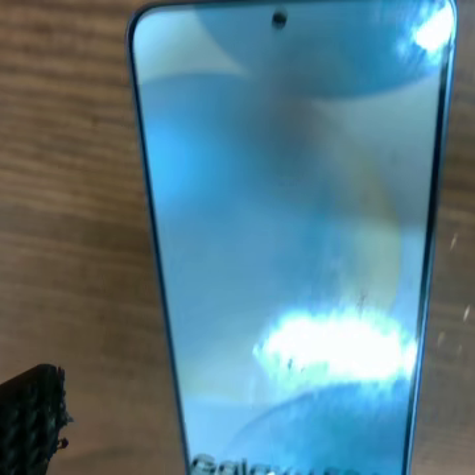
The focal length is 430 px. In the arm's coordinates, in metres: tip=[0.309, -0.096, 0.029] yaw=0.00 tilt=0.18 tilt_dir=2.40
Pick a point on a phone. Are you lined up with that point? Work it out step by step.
Phone: pixel (293, 91)
Where the gripper would land: (282, 318)
Error right in the image ≈ 0.002 m
Error up in the image ≈ 0.062 m
Image right, in the arm's axes = (cos(yaw), sin(yaw)) = (cos(0.00), sin(0.00)) = (1.000, 0.000)
Image up, in the arm's axes = (-sin(yaw), cos(yaw)) = (0.000, 1.000)
Move = error right × image right + error up × image up = 0.002 × (1.000, 0.000) + 0.062 × (0.000, 1.000) = (0.002, 0.062) m
Target = tip + move = (0.309, -0.096) + (0.002, 0.062) = (0.311, -0.034) m
Length of the move = √(0.002² + 0.062²) = 0.062 m
Lined up (within 0.02 m)? 0.062 ≥ 0.02, so no
